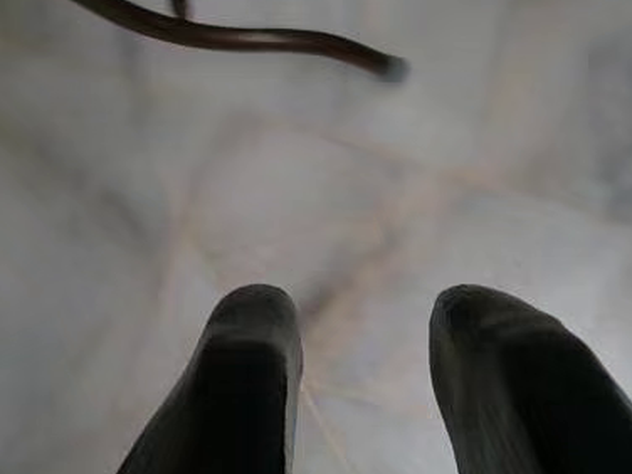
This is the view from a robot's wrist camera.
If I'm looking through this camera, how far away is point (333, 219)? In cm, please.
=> about 67.7 centimetres
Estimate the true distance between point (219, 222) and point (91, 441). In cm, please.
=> about 24.5 centimetres
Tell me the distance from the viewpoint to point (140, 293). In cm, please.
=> about 66.0 centimetres
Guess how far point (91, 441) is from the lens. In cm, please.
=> about 61.7 centimetres
